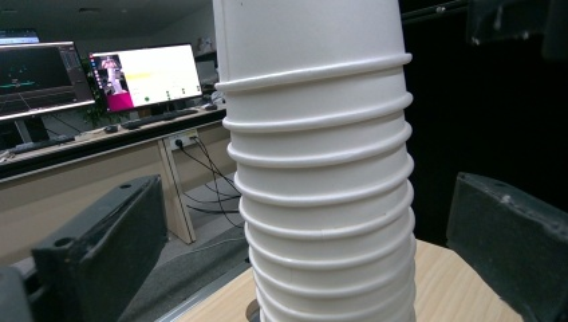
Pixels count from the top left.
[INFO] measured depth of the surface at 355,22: 0.1 m
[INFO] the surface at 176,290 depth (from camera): 1.4 m
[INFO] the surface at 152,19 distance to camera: 5.3 m
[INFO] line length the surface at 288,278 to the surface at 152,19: 6.3 m
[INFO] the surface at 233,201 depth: 2.3 m
